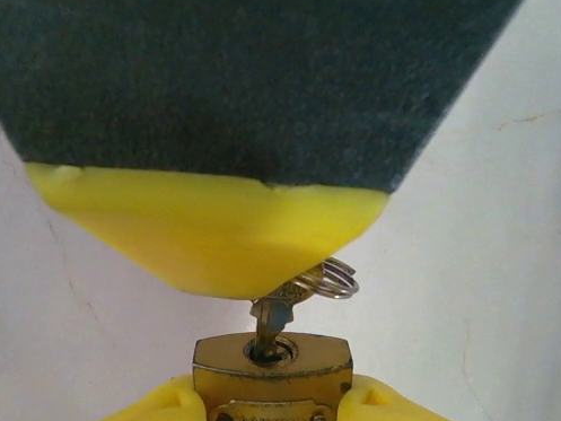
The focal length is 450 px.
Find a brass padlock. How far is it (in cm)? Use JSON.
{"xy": [270, 410], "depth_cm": 7.9}
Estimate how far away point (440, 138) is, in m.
0.179
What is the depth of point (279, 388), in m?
0.079
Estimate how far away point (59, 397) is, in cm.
26.7
